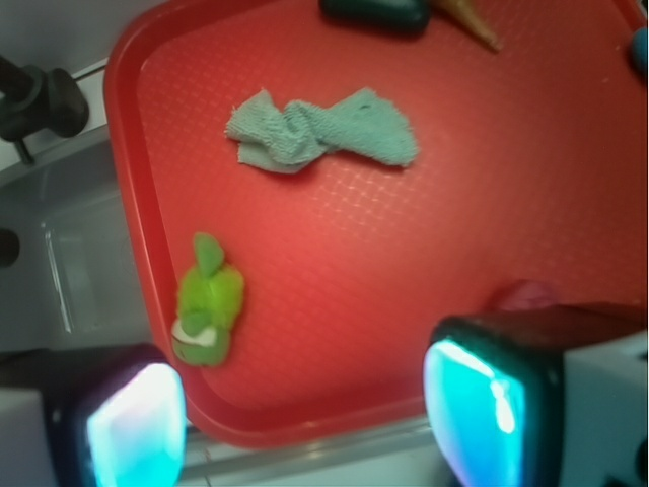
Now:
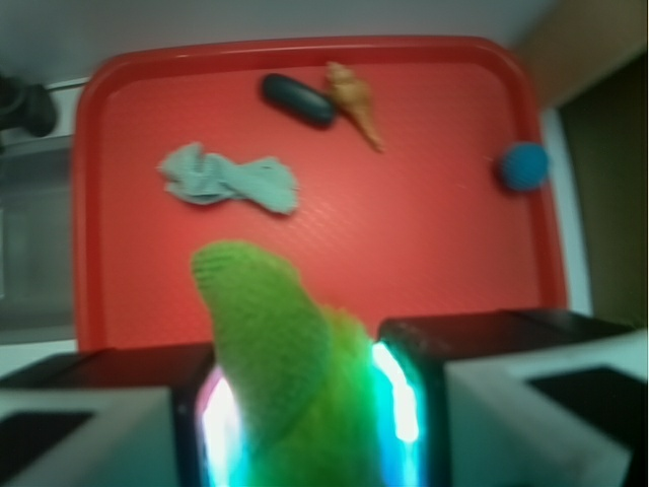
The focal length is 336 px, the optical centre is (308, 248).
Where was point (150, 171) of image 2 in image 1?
[209, 144]
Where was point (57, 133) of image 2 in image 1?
[91, 126]
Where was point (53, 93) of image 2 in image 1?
[80, 82]
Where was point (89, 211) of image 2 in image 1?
[148, 207]
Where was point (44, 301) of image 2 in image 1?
[117, 328]
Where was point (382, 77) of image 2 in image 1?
out of view
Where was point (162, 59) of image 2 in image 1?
[195, 2]
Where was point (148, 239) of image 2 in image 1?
[225, 227]
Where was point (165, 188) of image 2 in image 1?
[232, 159]
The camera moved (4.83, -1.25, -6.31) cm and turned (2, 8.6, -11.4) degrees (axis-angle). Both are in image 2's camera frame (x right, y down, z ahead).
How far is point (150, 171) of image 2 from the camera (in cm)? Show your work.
Same point in image 1: (209, 144)
Lens distortion: small
Without the rotation = (209, 144) rotated by (-2, -8.6, 11.4) degrees = (176, 128)
Parallax in y = 128 - 171 = -43 px
Pixels from centre = 128 - 248 = -120 px
Depth = (focal length * move down - pixels from centre * move ahead) / parallax = (336 * (-1.25) - (-120) * (-6.31)) / (-43) = (-420 - 757.2) / (-43) = -1177.2 / (-43) = 27.4 cm
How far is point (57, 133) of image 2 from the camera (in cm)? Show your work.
Same point in image 1: (91, 126)
Lens distortion: too large to triangulate
Estimated depth ~ 27.4 cm
